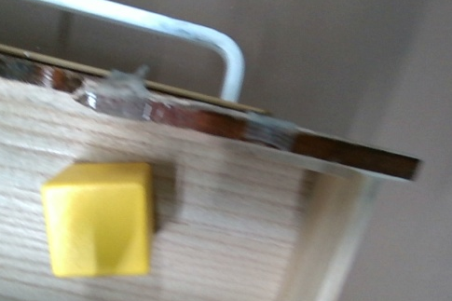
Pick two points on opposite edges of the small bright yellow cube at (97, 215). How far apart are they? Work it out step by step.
Physical size ≈ 6.1 cm
Opposite edges: (96, 164), (99, 275)
Size in pixels = √((99 − 96)² + (275 − 164)²) = 111 px
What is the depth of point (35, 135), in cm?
20.7
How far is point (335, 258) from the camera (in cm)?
18.9
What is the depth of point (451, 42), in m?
0.30
